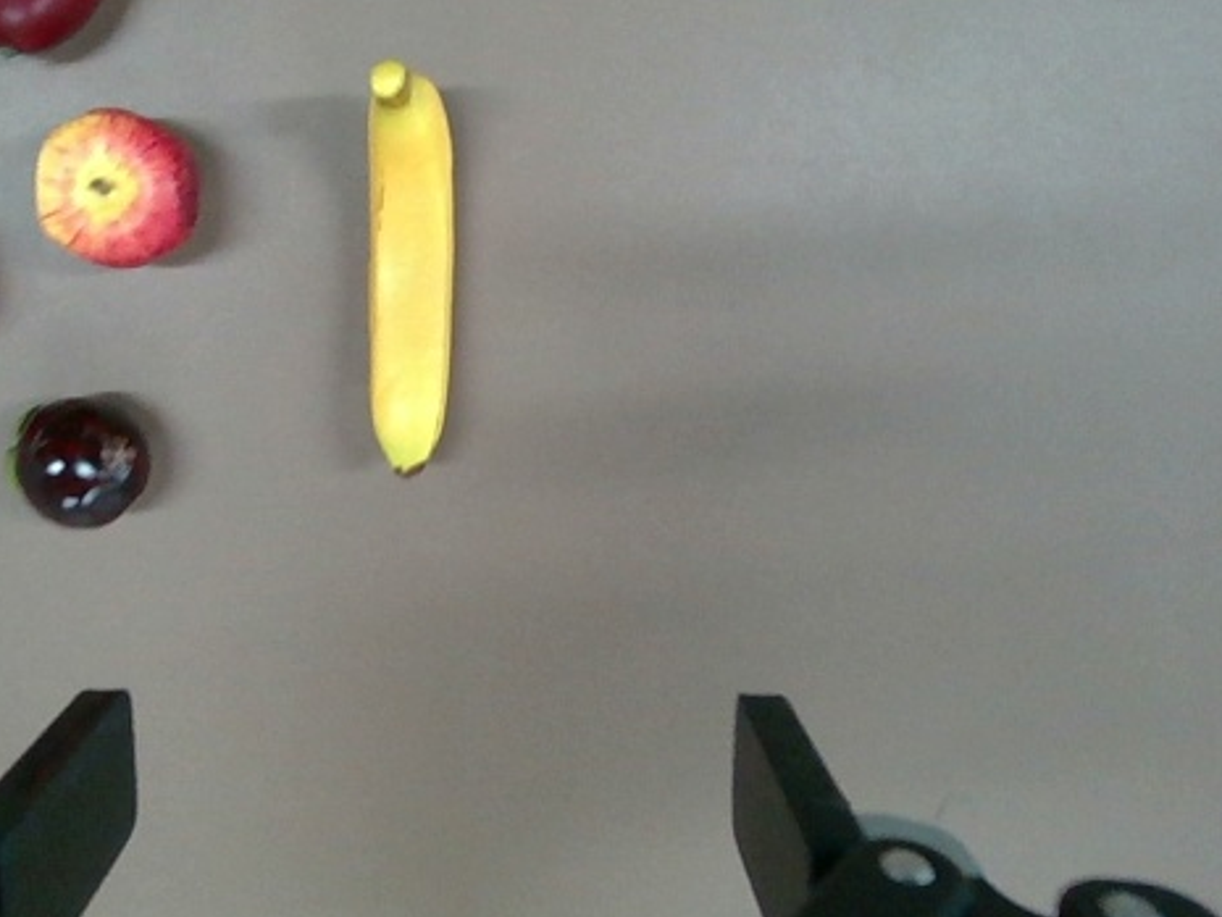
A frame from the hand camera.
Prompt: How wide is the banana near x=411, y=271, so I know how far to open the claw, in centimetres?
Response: 4.0

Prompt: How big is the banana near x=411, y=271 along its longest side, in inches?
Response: 7.4

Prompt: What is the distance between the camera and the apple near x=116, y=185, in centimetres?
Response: 43.0

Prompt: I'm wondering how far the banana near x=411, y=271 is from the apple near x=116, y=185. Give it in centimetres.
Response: 13.1

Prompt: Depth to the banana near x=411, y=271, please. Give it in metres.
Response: 0.465

